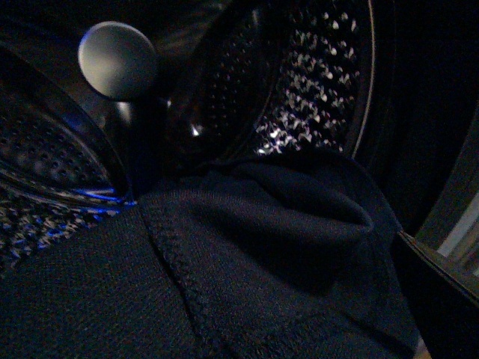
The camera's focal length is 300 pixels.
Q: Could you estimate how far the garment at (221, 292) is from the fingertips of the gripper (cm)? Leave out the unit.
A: 3.7
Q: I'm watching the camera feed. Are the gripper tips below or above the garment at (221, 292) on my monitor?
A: above
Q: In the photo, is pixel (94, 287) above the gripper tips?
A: no
